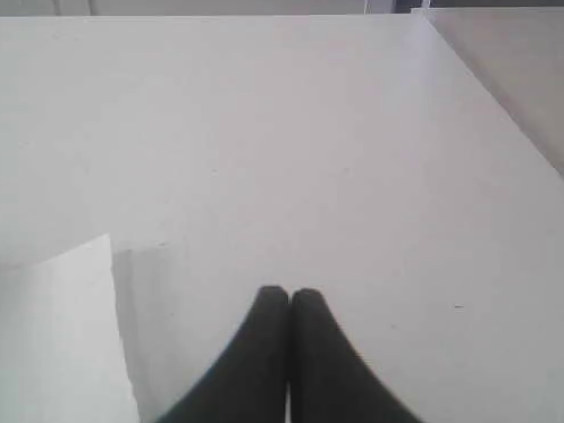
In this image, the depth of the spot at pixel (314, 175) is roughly 43.8 cm.
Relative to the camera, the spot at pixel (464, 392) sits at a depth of 29.5 cm.
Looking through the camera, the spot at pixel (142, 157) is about 45.6 cm away.
